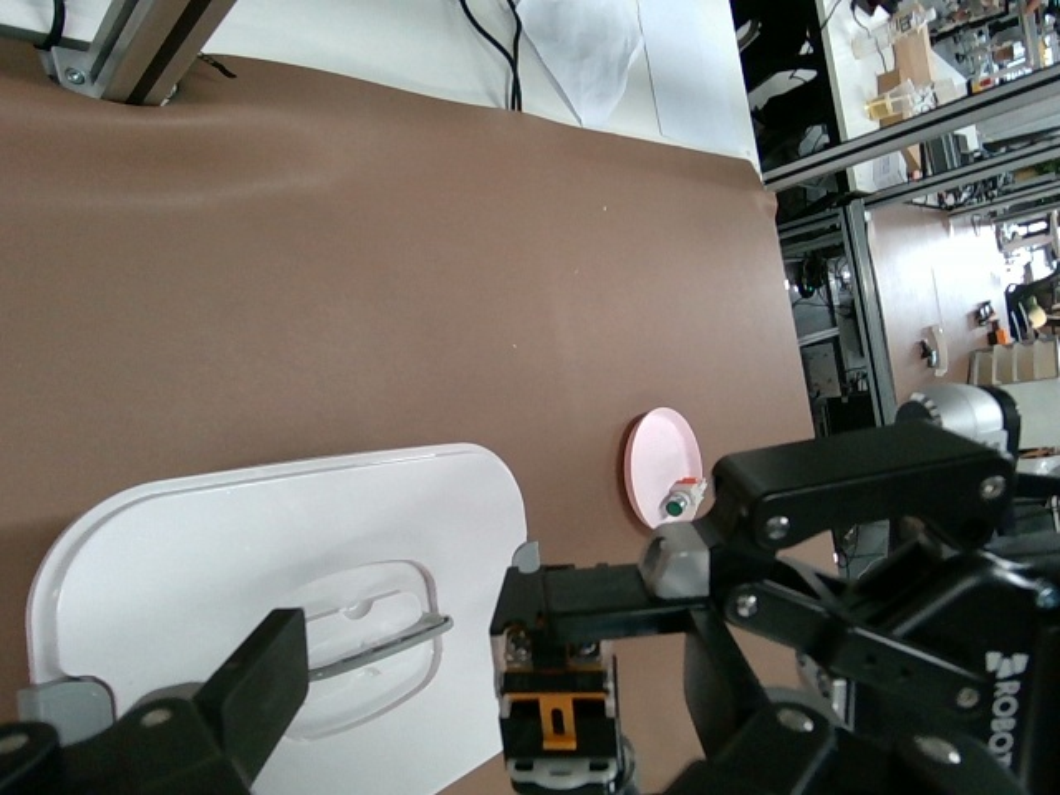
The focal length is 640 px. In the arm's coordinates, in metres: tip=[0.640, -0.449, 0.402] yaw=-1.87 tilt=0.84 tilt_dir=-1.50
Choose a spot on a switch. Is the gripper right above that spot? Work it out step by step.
Switch: pixel (563, 704)
Spot straight below the gripper: (494, 647)
Gap right in the image: about 0.007 m
Gap up in the image: about -0.012 m
Image right, in the arm's axes = (cos(yaw), sin(yaw)) = (cos(-1.87), sin(-1.87)) = (-0.295, -0.956)
Image up, in the arm's axes = (-sin(yaw), cos(yaw)) = (0.956, -0.295)
Move = gap right * image right + gap up * image up = 0.007 * (-0.295, -0.956) + (-0.012) * (0.956, -0.295) = (-0.014, -0.003) m
Goal = tip + move = (0.640, -0.449) + (-0.014, -0.003) = (0.626, -0.452) m
Distance to move = sqrt((-0.014)^2 + (-0.003)^2) = 0.014 m
Lined up (within 0.02 m)? 0.014 < 0.02, so yes
